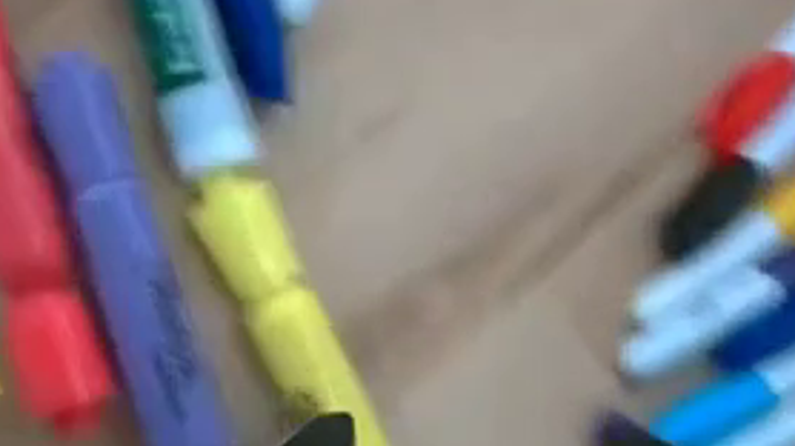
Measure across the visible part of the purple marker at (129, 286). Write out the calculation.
Actual span ≈ 1.6 cm
Opposite edges: (97, 298), (173, 272)
Span in the image = √((173 - 97)² + (298 - 272)²) = 80 px
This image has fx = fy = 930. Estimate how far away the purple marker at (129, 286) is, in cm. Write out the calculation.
Distance = focal length × actual span / span in the image = 930 × 1.6 / 80 = 18.6 cm
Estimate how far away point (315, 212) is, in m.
0.221
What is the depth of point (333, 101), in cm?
22.4
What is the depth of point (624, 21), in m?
0.256
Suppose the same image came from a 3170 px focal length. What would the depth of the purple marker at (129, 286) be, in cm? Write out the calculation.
Distance = focal length × actual span / span in the image = 3170 × 1.6 / 80 = 63.4 cm
